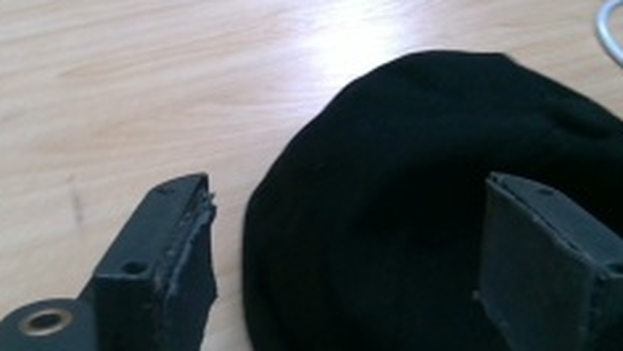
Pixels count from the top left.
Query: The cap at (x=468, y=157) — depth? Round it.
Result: 0.18 m
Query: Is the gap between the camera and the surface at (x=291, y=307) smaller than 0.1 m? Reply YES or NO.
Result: NO
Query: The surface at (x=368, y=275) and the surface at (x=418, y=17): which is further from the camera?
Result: the surface at (x=418, y=17)
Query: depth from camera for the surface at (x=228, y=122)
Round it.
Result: 0.30 m
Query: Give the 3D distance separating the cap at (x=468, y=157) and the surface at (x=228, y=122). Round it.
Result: 0.15 m
